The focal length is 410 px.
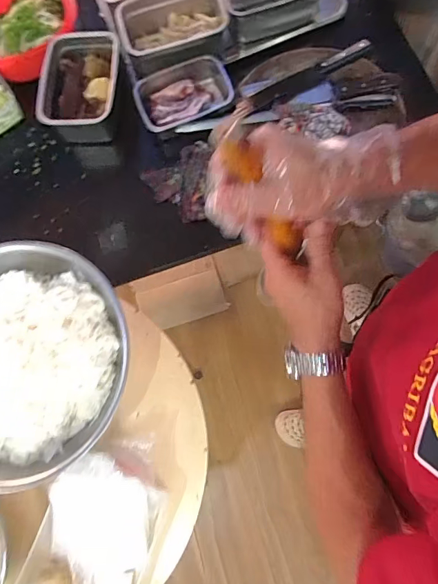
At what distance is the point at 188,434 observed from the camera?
664 millimetres

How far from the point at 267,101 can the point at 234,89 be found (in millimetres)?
84

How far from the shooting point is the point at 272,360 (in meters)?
1.460

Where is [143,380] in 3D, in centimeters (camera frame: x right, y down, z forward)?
(-12.9, 15.3, 70.4)

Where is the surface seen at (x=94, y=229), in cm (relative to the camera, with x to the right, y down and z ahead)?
(-25.8, -12.9, 86.0)

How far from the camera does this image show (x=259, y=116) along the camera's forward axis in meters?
0.790

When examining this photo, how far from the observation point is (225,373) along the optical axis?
4.686ft

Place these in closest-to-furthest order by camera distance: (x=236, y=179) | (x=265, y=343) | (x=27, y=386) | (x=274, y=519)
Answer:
1. (x=236, y=179)
2. (x=27, y=386)
3. (x=274, y=519)
4. (x=265, y=343)

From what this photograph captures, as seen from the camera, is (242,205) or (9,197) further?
(9,197)

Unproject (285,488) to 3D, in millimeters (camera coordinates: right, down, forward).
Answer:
(214, 629, 1307)

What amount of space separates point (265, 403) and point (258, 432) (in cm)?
10.1

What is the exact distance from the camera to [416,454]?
25.9 cm

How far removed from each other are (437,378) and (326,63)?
29.09 inches

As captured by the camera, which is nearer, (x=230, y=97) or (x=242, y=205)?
(x=242, y=205)

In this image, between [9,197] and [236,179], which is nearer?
[236,179]

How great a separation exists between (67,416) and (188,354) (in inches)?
31.41

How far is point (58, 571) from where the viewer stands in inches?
23.93

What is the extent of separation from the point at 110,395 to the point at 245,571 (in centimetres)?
94.1

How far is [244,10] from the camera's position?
824 mm

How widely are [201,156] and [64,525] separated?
67.2 cm

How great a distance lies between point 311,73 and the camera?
80.8 cm

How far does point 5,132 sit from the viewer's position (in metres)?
0.887

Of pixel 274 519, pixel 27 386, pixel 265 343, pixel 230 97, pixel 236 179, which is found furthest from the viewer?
pixel 265 343
